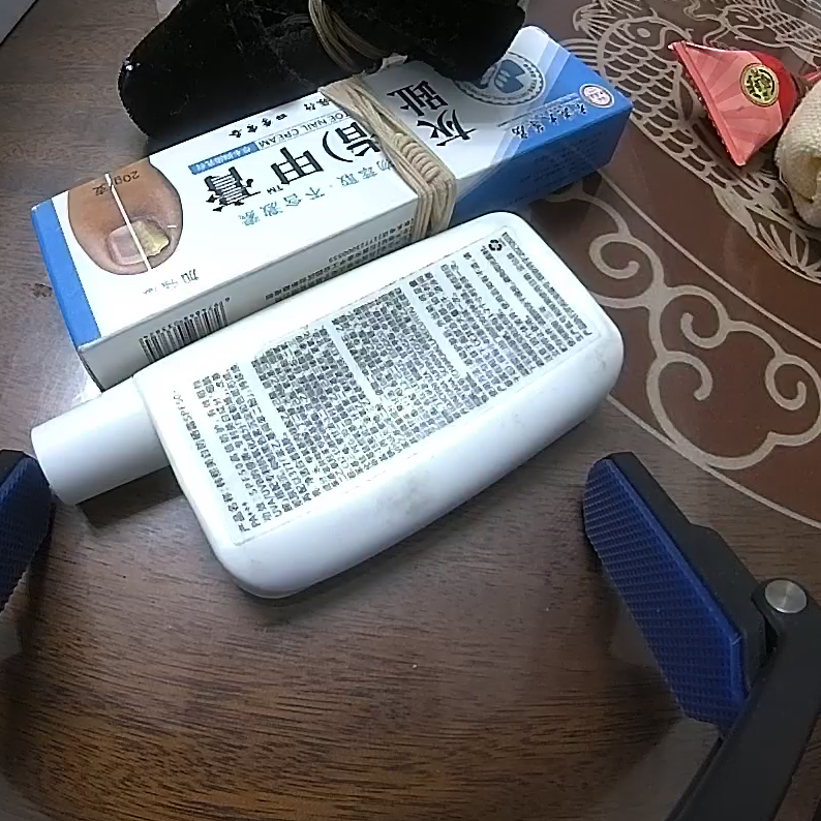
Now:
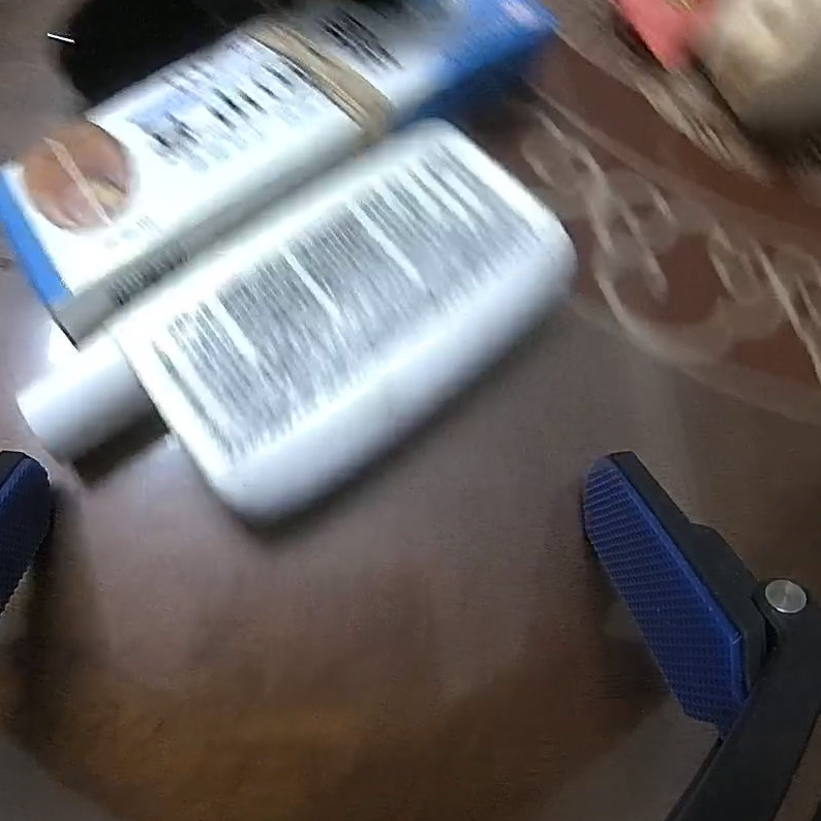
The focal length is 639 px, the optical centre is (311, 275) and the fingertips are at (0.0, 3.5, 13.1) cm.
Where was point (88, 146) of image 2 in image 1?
[140, 185]
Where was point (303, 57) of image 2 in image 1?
[371, 120]
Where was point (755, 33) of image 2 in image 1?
out of view
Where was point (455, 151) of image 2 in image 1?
[513, 234]
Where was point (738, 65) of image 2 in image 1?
[809, 164]
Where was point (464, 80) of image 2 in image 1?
[532, 160]
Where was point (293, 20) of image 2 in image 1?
[366, 80]
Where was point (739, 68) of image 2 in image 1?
[810, 167]
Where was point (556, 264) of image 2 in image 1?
[603, 360]
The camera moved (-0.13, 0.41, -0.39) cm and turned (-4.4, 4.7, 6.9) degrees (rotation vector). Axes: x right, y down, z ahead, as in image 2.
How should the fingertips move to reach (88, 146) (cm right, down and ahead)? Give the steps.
Same point in image 1: (140, 185)
Lens distortion: too large to triangulate
Depth by eye ≈ 13.6 cm
Right of the camera ≈ -5.0 cm
Down from the camera ≈ -2.9 cm
Offset = (right, down, depth) − fingertips = (-5.0, -2.9, 13.6) − (0.0, 3.5, 13.1) = (-5.0, -6.4, 0.5) cm
Between the fingers? no
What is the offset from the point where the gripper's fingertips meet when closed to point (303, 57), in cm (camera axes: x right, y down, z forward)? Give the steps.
Same point in image 1: (371, 120)
Lens distortion: small
Without the rotation = (371, 120) rotated by (4.4, -4.7, -6.9) degrees = (297, 65)
Parallax in y = 65 − 57 = 8 px, too small to triangulate
Depth by eye ≈ 14.7 cm
Right of the camera ≈ -0.2 cm
Down from the camera ≈ -5.2 cm
Offset = (right, down, depth) − fingertips = (-0.2, -5.2, 14.7) − (0.0, 3.5, 13.1) = (-0.2, -8.7, 1.6) cm
Between the fingers? no
